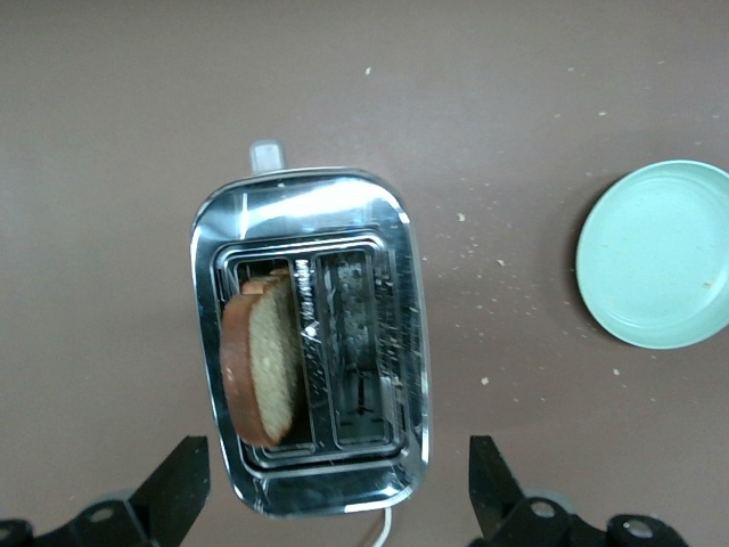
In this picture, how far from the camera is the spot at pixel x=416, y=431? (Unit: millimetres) 313 mm
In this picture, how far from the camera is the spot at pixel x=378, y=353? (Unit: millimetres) 304 mm
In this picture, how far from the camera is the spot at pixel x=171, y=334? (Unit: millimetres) 482 mm
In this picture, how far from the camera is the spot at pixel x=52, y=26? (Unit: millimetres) 435 mm
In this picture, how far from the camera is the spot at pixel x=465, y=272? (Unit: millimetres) 479 mm
